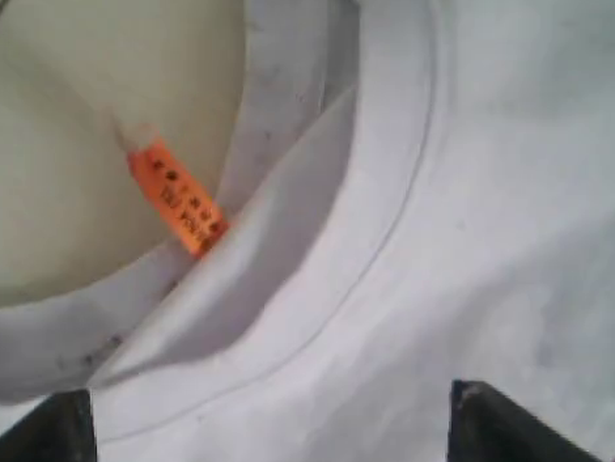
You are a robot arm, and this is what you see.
I need the approach-axis distance from the fingertips to the collar. No need to be exact.
Answer:
Approx. 0.08m
how far ahead of the gripper tips is the orange tag along its axis
No need to be exact.
Answer:
Approx. 0.07m
In the camera's picture, would you move the gripper up or down to point at the orange tag?
Answer:
Up
Check the wrist cam and decide if the hand goes up or down to aim at the collar.
Answer:
Up
How big is the sideways gap from the hand to the collar, and which way? No need to be exact.
Answer:
Right 0.04m
